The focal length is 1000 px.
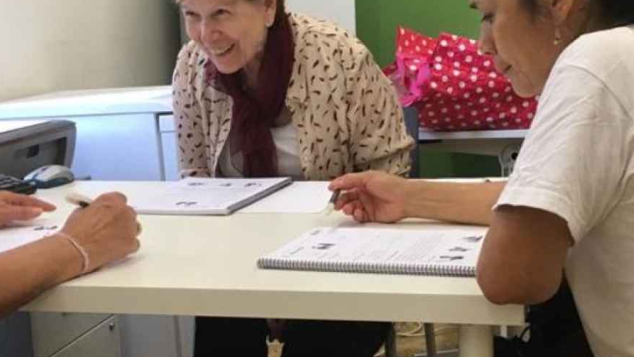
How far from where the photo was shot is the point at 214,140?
1960 mm

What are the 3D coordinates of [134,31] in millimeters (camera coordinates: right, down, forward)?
(-603, -486, 3337)

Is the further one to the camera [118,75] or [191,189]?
[118,75]

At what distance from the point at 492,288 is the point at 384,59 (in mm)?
2908

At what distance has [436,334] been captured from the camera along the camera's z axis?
2.89m

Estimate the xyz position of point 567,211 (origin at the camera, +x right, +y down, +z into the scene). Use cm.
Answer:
(22, 3, 86)

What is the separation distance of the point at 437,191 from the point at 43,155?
38.7 inches

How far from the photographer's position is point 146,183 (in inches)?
69.9

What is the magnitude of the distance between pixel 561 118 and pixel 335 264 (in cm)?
31

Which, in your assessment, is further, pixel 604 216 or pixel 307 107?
pixel 307 107

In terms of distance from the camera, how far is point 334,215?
1.44 meters

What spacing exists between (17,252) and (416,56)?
2035 millimetres

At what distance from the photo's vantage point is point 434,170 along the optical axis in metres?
3.81

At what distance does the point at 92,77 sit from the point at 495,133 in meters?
1.22

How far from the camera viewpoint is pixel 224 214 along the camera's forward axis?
1.45 meters

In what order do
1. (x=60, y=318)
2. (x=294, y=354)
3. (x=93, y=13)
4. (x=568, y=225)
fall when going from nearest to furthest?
(x=568, y=225) < (x=294, y=354) < (x=60, y=318) < (x=93, y=13)

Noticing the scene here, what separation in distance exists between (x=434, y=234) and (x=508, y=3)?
32 cm

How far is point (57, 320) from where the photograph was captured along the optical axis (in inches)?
82.8

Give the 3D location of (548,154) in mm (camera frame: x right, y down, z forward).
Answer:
(205, -21, 876)

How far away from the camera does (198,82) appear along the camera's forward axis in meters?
1.97

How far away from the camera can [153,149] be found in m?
2.32

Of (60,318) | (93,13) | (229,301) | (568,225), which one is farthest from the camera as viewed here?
(93,13)

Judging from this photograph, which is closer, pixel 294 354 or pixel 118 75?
pixel 294 354
